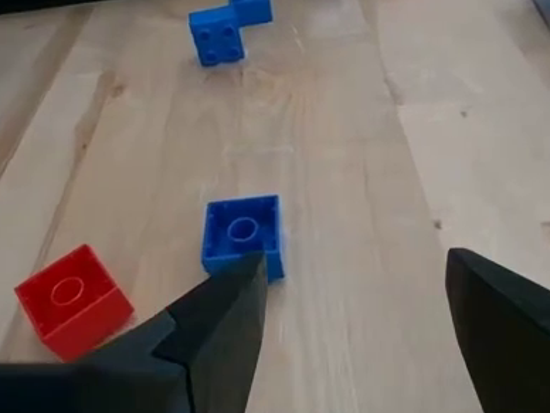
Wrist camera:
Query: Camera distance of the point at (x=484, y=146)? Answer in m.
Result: 0.236 metres.
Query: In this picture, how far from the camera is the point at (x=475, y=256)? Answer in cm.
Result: 10.0 centimetres.
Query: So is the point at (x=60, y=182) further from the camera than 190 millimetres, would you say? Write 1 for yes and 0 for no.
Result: 1
